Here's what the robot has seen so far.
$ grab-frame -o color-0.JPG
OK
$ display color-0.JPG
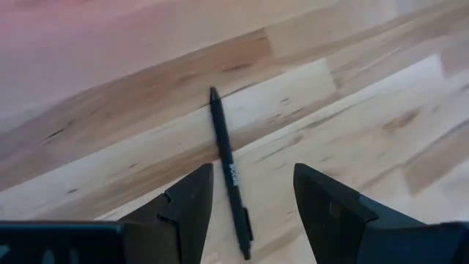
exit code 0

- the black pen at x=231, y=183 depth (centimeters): 19.7
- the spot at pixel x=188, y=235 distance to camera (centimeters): 6.7
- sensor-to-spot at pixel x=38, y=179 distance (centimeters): 16.2
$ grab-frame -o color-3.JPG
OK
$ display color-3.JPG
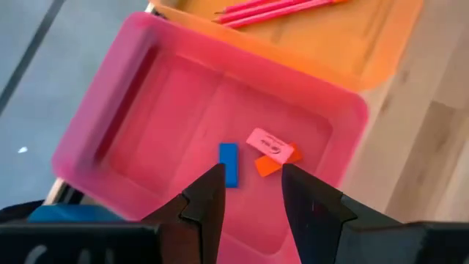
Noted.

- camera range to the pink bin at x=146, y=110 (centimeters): 29.5
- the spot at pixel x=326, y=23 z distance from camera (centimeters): 27.8
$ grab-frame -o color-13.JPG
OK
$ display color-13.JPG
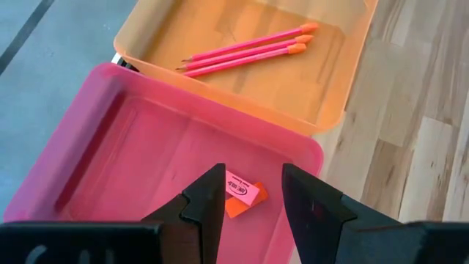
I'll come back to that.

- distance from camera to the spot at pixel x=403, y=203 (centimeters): 26.6
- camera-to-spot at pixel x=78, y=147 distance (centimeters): 27.0
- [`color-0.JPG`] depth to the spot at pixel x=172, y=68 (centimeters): 18.6
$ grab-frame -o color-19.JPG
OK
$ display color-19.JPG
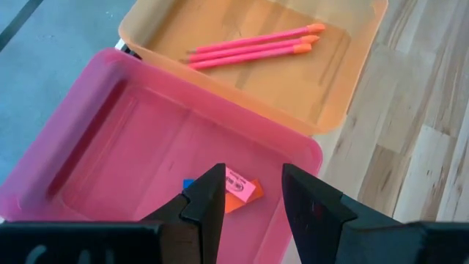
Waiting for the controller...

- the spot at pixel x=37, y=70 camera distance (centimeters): 123.6
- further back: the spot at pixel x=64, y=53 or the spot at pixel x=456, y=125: spot at pixel x=64, y=53
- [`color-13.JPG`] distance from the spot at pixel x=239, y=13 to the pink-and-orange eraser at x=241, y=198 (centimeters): 25.2
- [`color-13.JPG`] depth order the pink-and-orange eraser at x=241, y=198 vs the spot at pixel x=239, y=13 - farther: spot at pixel x=239, y=13
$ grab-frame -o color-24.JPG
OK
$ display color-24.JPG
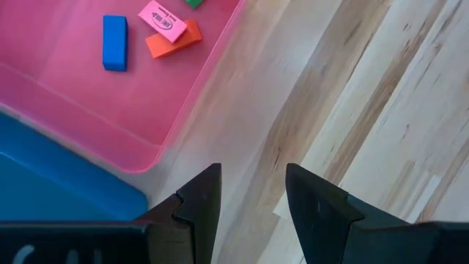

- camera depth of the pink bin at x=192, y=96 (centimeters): 23.1
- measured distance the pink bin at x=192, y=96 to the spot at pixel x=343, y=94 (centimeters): 14.7
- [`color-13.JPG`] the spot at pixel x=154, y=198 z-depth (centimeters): 27.8
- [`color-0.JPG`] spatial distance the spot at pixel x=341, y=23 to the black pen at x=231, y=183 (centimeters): 18.5
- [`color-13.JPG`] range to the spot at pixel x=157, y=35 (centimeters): 32.7
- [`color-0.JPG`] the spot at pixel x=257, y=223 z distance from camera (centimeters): 20.6
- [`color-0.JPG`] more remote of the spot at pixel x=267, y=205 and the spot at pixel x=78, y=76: spot at pixel x=267, y=205
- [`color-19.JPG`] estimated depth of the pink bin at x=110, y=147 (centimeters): 28.7
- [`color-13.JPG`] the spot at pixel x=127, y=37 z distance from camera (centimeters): 27.1
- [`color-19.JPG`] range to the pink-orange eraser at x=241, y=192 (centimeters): 25.6
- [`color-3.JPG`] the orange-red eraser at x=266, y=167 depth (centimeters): 25.7
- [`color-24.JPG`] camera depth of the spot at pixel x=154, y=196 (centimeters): 23.8
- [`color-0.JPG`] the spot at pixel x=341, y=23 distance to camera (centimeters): 22.9
